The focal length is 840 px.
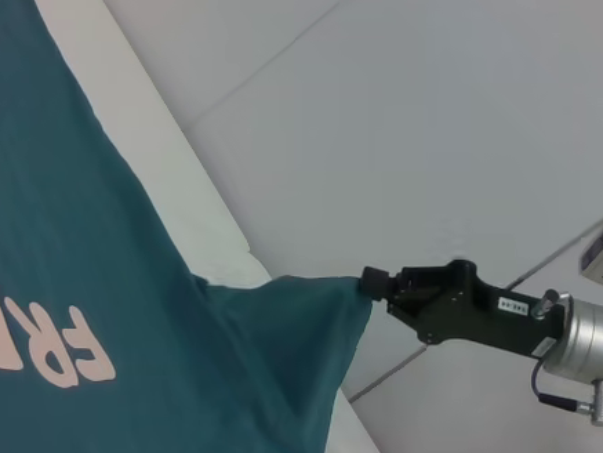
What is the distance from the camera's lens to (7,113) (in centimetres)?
54.2

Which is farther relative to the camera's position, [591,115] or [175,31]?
[175,31]

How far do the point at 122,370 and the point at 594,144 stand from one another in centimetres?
56.0

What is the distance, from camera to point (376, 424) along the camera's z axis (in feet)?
2.792

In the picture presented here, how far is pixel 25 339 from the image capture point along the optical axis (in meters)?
0.389

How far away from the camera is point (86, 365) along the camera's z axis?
0.424 meters

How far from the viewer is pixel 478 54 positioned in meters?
0.888

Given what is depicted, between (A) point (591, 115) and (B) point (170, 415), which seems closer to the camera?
(B) point (170, 415)

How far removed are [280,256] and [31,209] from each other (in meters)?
0.464

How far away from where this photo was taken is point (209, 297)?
0.614 m

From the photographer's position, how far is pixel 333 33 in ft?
3.110

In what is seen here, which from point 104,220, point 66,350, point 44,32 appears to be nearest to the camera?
point 66,350

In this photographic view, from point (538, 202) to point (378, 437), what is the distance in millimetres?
284

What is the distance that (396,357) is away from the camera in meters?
0.859

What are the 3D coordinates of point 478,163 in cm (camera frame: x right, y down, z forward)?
(18.1, -6.4, 86.8)

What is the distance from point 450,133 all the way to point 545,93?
0.329 ft

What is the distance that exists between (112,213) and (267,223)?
1.180ft

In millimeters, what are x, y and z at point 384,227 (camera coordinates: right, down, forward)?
(88, 1, 890)

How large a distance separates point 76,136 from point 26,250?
203mm

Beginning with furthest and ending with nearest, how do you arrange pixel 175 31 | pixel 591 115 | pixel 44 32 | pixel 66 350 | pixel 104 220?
pixel 175 31 → pixel 591 115 → pixel 44 32 → pixel 104 220 → pixel 66 350

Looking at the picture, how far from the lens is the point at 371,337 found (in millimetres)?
868

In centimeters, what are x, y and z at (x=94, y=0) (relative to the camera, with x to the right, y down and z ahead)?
(-24.6, -26.8, 100.6)
